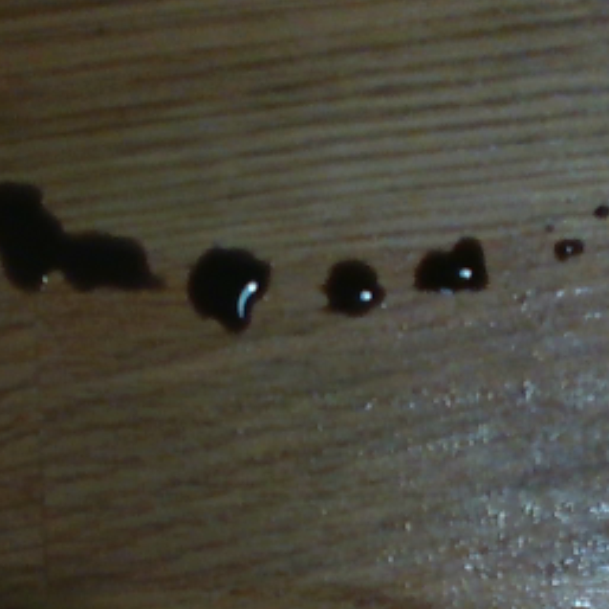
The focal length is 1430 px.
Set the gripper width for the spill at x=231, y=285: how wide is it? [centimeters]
~1.1 centimeters.
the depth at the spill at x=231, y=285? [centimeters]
~20.7 centimeters.
